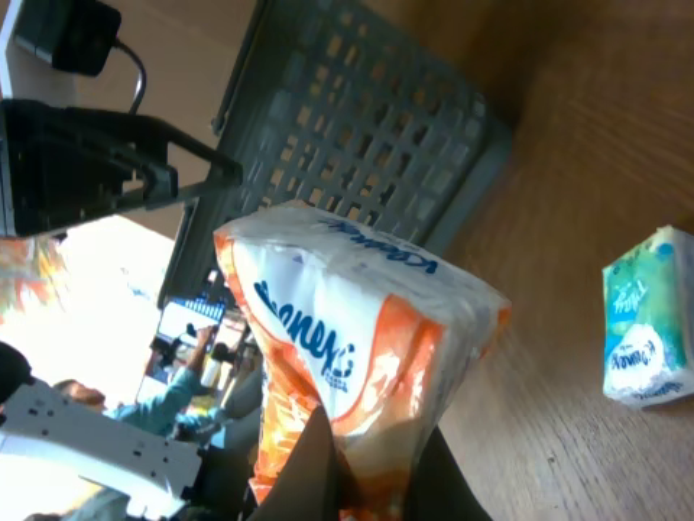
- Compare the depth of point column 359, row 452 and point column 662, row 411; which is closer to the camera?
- Point column 359, row 452.
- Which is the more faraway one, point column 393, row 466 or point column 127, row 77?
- Point column 127, row 77 lies farther out.
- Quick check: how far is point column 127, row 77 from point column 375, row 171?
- Around 553 millimeters.
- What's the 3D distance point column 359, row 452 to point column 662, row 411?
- Roughly 209 millimeters in a straight line.
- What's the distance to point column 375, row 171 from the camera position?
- About 493 millimeters.
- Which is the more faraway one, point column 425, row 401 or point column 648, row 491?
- Looks like point column 648, row 491.
